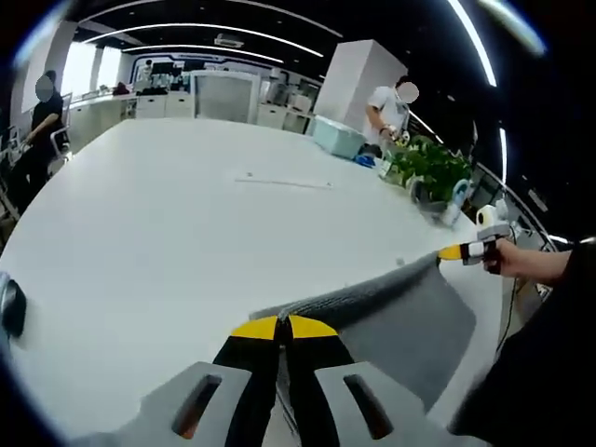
The camera sees the grey towel at (391, 312) at a depth of 19.6cm.
The straight-line distance between the thin white strip at (282, 183) and the grey towel at (391, 312) is 31.1cm.
The direct distance between the pale blue box at (336, 136) and the potted plant at (429, 167) works out to 40.1cm.
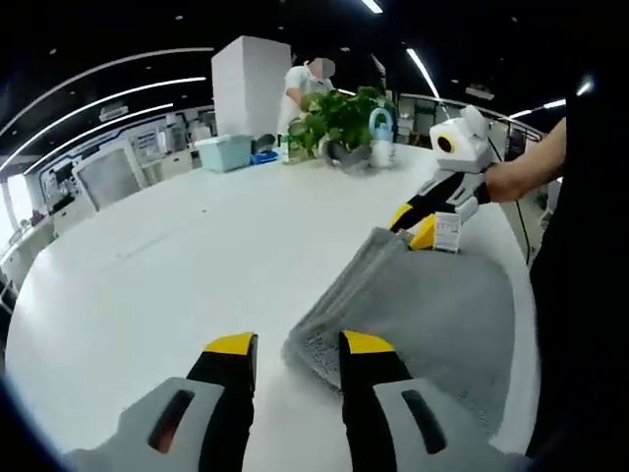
The camera sees the light blue box at (224, 152) at a depth of 66.2cm.
The straight-line distance between the spot at pixel (324, 348) and the green plant at (339, 118) is 66.0cm.
The direct distance between the light blue box at (224, 152) and the spot at pixel (243, 223) works out to 47.1cm.
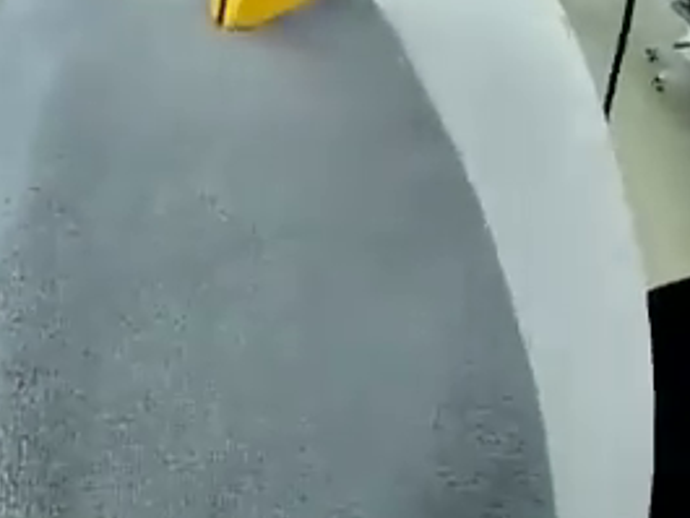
The camera sees the spot at pixel (3, 394) at a depth of 11.2cm.
The straight-line distance between the round white worktop at (496, 61) and the grey towel at (74, 300) is 22.8cm.
The direct distance between the spot at pixel (227, 368) and the spot at pixel (222, 488) works out to 3.0cm.
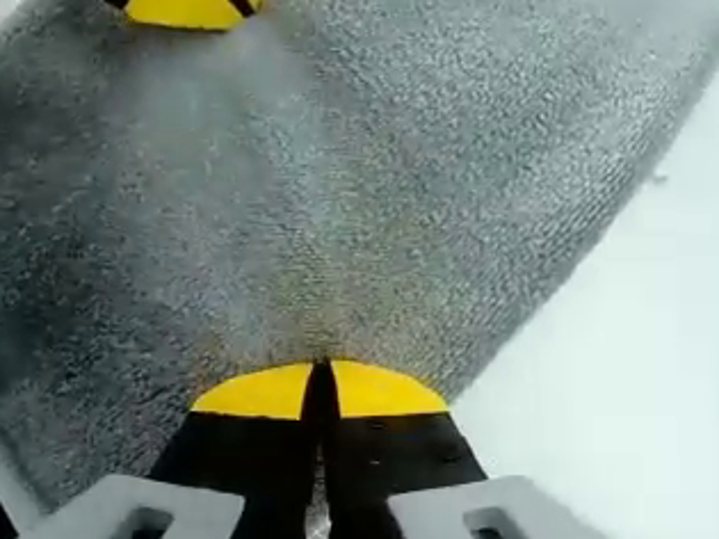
The camera sees the spot at pixel (583, 355) at a depth of 13.8cm.
The straight-line distance between the spot at pixel (494, 460) and the spot at pixel (368, 334) is 5.8cm.
The direct distance between the spot at pixel (206, 432) and the spot at pixel (633, 403) works out to 13.1cm.
